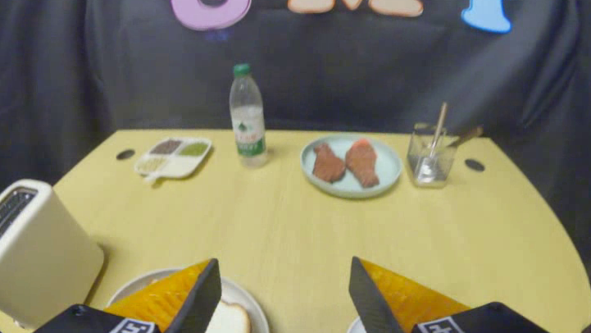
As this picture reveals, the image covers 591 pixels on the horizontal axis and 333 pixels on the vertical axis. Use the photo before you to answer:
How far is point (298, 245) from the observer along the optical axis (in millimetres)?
383

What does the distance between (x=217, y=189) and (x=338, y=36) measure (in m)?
0.530

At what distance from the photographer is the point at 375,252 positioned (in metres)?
0.371

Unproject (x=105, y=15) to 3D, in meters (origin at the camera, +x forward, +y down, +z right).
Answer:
(0.590, -0.580, -0.642)

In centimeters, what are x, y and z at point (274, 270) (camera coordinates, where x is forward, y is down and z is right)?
(34.2, 16.3, -2.9)

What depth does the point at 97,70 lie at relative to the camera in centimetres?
69.3

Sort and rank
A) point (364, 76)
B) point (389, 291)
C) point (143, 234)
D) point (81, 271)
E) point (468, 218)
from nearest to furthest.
point (389, 291), point (81, 271), point (143, 234), point (468, 218), point (364, 76)

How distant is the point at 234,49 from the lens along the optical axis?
0.671m

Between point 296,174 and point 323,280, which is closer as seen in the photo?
point 323,280

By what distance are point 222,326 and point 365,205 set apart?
32.7 centimetres

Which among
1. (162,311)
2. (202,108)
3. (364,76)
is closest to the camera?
(162,311)

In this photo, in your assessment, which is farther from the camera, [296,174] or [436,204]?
[296,174]

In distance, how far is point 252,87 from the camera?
476 mm

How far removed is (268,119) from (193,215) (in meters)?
0.456

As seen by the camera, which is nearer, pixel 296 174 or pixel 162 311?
pixel 162 311

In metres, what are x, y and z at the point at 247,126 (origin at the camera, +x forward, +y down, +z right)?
(0.502, -0.087, -0.091)

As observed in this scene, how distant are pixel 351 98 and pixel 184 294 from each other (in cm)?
72.1

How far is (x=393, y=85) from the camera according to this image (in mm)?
688

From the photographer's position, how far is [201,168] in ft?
1.830

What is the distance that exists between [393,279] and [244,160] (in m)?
0.471

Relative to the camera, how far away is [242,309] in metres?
0.266

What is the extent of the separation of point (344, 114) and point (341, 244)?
48.9 centimetres

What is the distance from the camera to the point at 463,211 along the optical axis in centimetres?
44.5
